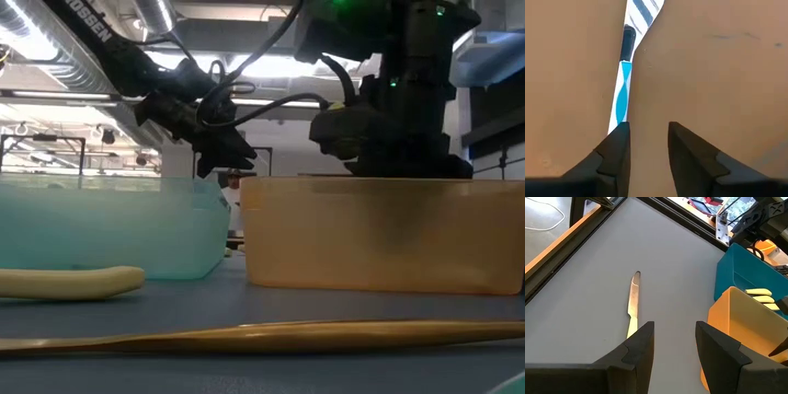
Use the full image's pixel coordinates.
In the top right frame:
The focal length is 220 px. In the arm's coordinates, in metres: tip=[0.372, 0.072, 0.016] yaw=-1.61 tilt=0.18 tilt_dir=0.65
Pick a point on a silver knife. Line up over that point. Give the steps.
Silver knife: at (632, 40)
Where the gripper would land: (652, 122)
Error right in the picture ≈ -0.011 m
Error up in the picture ≈ 0.044 m
Picture right, in the arm's axes = (cos(yaw), sin(yaw)) = (cos(-1.61), sin(-1.61)) = (-0.039, -0.999)
Picture up, in the arm's axes = (-sin(yaw), cos(yaw)) = (0.999, -0.039)
Move = error right · picture right + error up · picture up = -0.011 · (-0.039, -0.999) + 0.044 · (0.999, -0.039) = (0.044, 0.009) m
Goal = tip + move = (0.372, 0.072) + (0.044, 0.009) = (0.416, 0.081) m
Distance to move = √(0.044² + 0.009²) = 0.045 m
Lined up before moving (within 0.02 m)? 0.045 ≥ 0.02, so no
